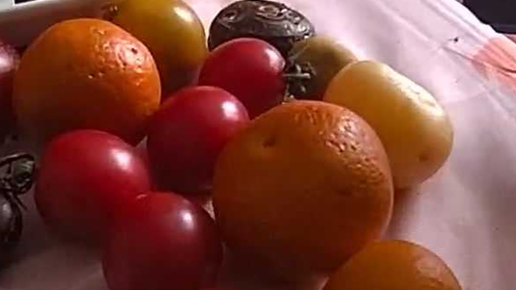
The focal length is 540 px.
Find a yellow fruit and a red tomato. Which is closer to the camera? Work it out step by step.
Yellow fruit: pixel (400, 109), depth ≈ 14.5 cm
Red tomato: pixel (162, 251), depth ≈ 12.1 cm
Depths: 12.1 < 14.5
Answer: red tomato
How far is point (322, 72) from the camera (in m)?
0.171
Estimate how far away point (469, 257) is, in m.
0.145
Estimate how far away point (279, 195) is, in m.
0.118
